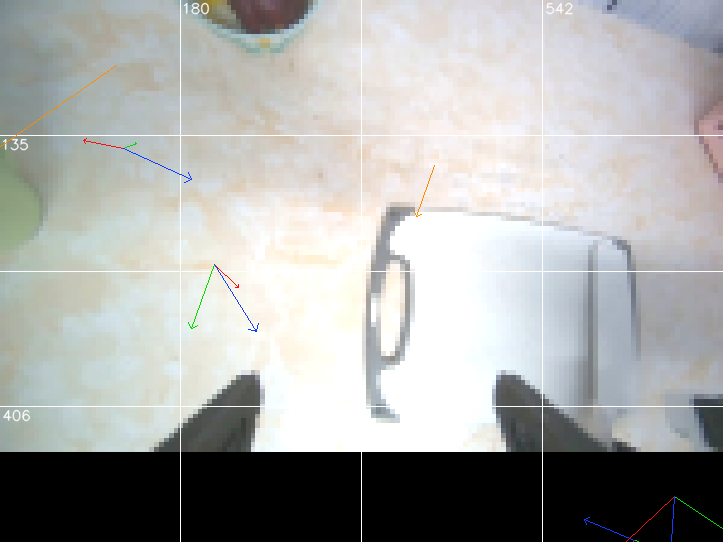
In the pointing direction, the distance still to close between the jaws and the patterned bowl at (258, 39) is 18 cm.
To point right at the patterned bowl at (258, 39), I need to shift 9 cm to the left and 13 cm up.
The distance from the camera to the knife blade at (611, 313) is 31 cm.
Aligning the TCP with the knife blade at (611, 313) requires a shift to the right.
